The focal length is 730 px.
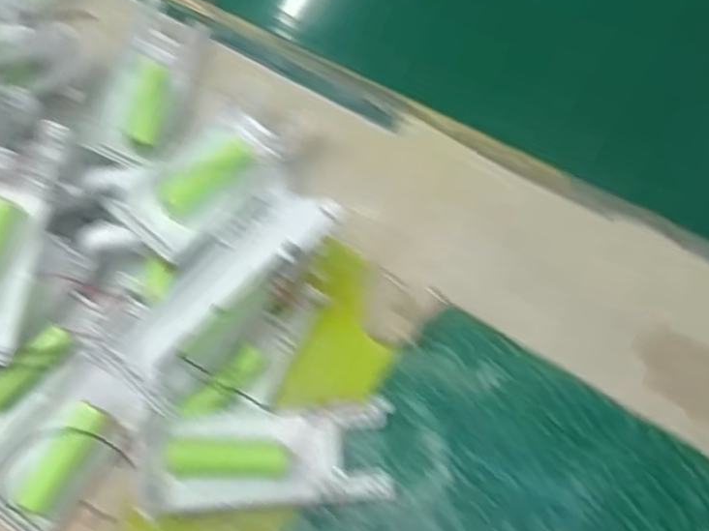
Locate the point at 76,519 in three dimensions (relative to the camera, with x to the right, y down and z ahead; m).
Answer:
(-0.119, 0.109, 0.298)

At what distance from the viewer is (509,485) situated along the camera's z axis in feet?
1.081

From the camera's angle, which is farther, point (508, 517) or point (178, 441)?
point (508, 517)

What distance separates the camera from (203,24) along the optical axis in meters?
0.396

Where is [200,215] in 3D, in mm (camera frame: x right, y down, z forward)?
(-70, -23, 322)

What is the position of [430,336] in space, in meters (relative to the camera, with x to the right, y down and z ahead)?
(0.032, 0.032, 0.346)

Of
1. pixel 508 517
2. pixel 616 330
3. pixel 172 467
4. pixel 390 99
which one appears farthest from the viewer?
pixel 390 99

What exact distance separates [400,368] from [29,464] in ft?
0.550

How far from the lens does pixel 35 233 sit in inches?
11.63

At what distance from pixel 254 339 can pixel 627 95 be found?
378 millimetres

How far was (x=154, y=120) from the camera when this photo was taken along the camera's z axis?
353mm

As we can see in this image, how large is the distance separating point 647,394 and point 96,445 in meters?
0.240

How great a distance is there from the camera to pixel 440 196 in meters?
0.364

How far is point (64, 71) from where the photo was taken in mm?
345

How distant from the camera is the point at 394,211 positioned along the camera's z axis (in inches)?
14.28

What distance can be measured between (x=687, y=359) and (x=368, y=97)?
0.194 m

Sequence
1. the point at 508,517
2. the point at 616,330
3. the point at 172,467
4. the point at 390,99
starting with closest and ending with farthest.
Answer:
the point at 172,467
the point at 508,517
the point at 616,330
the point at 390,99

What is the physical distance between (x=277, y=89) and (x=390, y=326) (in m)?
0.136

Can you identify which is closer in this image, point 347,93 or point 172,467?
point 172,467

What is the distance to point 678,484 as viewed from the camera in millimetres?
337

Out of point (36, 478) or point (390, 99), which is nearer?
point (36, 478)

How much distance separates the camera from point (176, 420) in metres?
0.295

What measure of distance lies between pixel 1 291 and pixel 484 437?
0.218 metres
